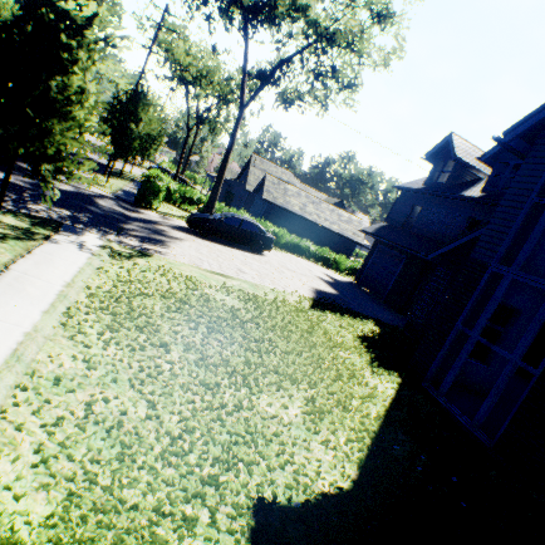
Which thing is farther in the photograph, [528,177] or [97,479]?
[528,177]

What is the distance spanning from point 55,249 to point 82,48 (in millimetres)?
4951

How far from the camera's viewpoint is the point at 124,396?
6.16 metres

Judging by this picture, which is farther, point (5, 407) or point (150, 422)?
point (150, 422)

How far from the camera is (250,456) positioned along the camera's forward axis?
587 centimetres

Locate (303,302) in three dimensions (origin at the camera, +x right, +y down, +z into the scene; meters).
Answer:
(1.17, 1.16, 15.69)

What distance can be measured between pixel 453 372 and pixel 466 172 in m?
17.1

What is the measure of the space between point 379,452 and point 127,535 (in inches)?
181

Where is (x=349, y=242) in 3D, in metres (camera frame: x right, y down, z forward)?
(7.58, -2.90, 40.08)

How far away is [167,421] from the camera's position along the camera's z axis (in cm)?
601

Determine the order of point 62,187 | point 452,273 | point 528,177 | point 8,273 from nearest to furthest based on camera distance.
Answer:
point 8,273, point 528,177, point 452,273, point 62,187

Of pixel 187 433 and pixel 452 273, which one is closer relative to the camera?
pixel 187 433

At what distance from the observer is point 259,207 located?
1541 inches

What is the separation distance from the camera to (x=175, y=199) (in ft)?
107

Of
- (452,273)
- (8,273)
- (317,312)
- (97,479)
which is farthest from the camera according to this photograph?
(452,273)

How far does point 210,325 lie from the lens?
32.4 ft

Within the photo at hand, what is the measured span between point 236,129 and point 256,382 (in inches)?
933

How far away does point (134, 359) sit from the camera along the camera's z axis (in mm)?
7249

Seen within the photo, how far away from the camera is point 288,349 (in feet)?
33.2

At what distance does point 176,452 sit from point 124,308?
4.58m

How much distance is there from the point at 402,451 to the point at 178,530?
4694 millimetres

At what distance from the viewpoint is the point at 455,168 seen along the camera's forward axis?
23.3 meters

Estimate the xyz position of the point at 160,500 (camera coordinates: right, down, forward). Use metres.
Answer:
(-1.28, 2.59, 4.49)
